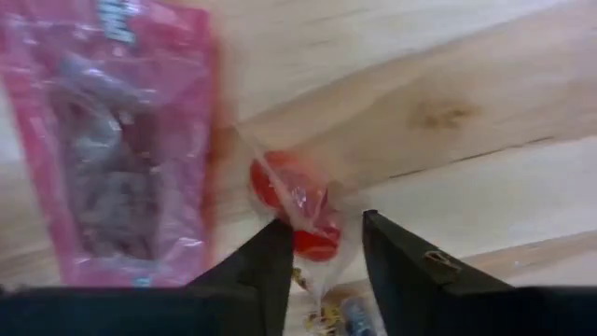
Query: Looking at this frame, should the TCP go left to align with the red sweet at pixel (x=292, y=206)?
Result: Yes
